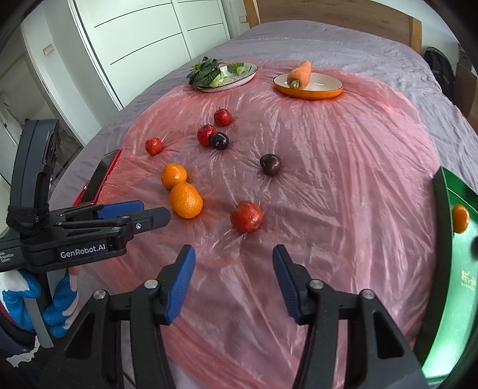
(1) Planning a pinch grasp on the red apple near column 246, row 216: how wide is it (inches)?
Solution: 1.2 inches.
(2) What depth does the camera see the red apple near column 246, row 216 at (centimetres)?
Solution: 18.7 centimetres.
